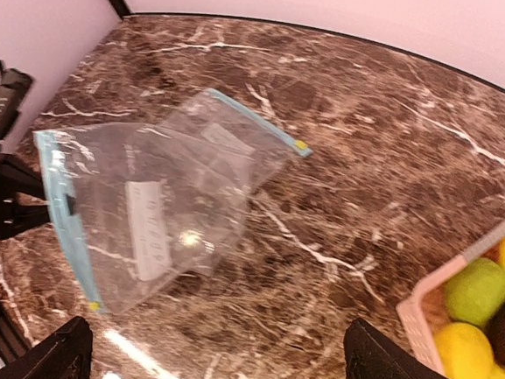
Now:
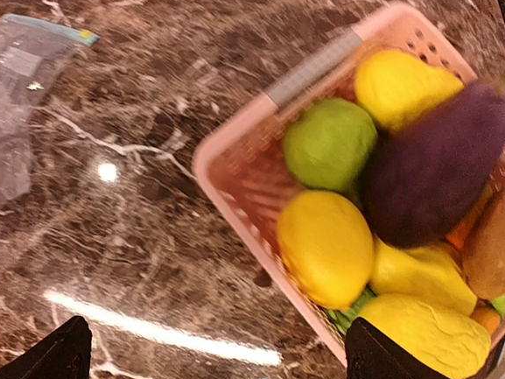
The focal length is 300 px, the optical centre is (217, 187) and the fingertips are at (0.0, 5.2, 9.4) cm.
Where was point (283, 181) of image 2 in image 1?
[433, 311]
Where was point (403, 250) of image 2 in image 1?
out of view
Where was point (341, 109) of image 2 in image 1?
[493, 270]
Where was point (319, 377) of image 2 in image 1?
out of view
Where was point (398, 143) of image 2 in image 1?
out of view
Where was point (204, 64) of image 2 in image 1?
[396, 206]
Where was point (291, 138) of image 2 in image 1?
[456, 283]
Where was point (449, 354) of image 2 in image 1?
out of view
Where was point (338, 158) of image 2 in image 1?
[486, 304]
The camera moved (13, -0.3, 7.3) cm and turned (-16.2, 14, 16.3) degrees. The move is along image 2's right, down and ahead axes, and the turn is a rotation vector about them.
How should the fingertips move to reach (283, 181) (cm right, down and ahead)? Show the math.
Same point in image 1: (433, 311)
Lens distortion: too large to triangulate
Depth ≈ 24.3 cm
Right of the camera = (x - centre x) * depth / focal length = (283 - 217) * 24.3 / 300 = 5.3 cm
Down from the camera = (y - centre y) * depth / focal length = (181 - 187) * 24.3 / 300 = -0.5 cm
Offset = (right, down, depth) - fingertips = (5.3, -0.5, 24.3) - (0.0, 5.2, 9.4) = (5.3, -5.7, 14.9) cm
Between the fingers? no
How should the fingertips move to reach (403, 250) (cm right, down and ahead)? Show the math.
Same point in image 1: out of view, so can't triangulate
Depth ≈ 18.3 cm
Right of the camera ≈ 13.3 cm
Down from the camera ≈ 4.6 cm
Offset = (right, down, depth) - fingertips = (13.3, 4.6, 18.3) - (0.0, 5.2, 9.4) = (13.3, -0.6, 8.9) cm
Between the fingers? no
